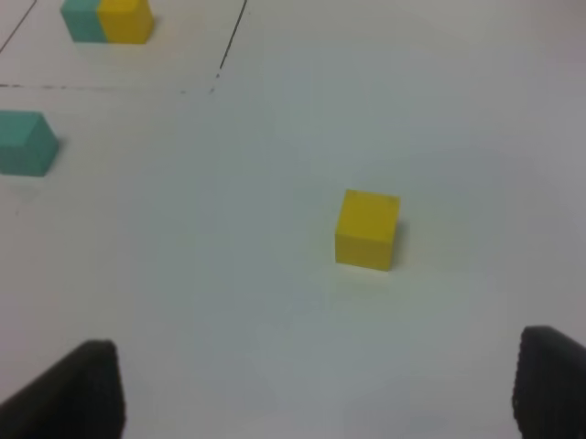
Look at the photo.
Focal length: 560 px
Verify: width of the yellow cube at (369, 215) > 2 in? nope
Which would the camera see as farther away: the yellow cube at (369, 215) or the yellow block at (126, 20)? the yellow block
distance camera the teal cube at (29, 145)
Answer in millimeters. 465 mm
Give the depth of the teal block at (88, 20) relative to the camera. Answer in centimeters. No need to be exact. 58 cm
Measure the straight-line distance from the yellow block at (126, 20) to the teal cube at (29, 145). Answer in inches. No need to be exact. 7 in
